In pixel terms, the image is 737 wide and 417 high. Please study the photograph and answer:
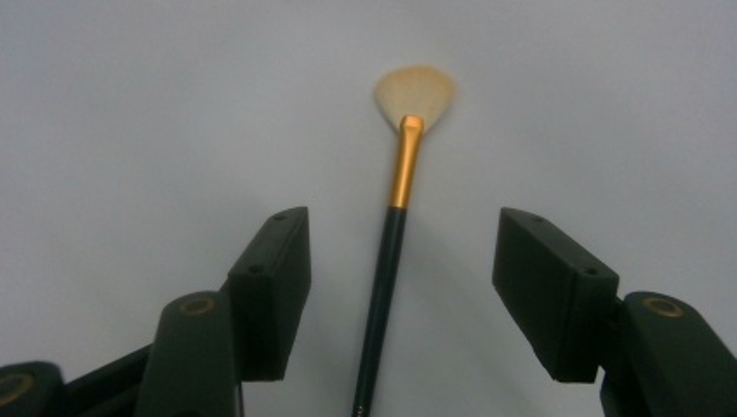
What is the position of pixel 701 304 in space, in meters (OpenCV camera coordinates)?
(0.134, 0.039, 0.151)

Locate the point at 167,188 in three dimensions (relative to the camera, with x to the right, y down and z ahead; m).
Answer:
(-0.078, -0.008, 0.146)

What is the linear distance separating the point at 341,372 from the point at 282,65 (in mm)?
123

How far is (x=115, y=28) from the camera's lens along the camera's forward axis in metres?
0.151

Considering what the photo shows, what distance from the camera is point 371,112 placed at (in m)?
0.152

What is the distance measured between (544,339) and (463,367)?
2.92 inches

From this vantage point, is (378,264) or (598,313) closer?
(598,313)

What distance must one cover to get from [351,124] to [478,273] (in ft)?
0.254

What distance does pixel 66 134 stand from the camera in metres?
0.147

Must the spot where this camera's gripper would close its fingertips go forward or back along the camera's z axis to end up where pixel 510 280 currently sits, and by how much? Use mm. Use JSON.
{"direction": "back", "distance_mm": 17}

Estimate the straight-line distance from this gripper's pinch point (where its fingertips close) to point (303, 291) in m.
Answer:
0.034

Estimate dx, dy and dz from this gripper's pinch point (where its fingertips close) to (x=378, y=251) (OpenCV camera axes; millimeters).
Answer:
(-5, 10, 34)

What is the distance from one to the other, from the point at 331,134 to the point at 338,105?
12mm

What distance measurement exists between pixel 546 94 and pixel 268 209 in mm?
122

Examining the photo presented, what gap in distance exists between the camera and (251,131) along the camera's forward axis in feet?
0.490

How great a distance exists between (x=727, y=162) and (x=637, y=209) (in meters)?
0.044

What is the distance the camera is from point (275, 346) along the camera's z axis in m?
0.070

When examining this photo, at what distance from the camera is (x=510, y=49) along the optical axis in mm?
156

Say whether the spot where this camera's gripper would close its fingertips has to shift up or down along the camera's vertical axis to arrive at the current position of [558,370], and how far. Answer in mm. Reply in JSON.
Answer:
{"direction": "down", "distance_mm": 26}

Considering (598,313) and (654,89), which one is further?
(654,89)

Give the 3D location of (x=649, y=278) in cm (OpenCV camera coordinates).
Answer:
(11.3, 2.8, 15.1)

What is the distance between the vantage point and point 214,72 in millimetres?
151

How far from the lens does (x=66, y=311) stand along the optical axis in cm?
14.1

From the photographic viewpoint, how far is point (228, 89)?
151 mm
